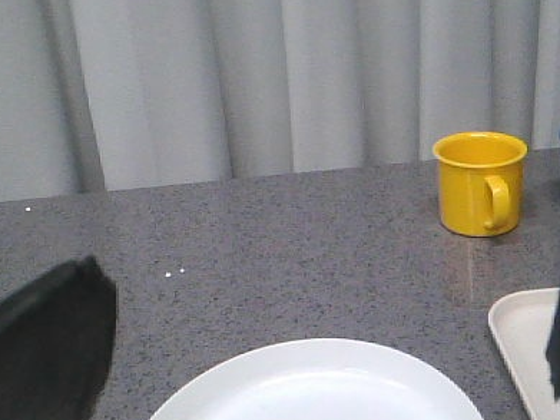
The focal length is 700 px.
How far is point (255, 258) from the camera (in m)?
0.577
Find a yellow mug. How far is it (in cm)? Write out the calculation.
Pixel: (471, 204)
Endpoints: (438, 184), (522, 184)
Size in pixels = 522 - 438 = 84 px
True size ~ 6.7 cm
Depth = focal length * true size / size in pixels = 700 * 6.7 / 84 = 55.8 cm
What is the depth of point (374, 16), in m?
0.699
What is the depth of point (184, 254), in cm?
59.4
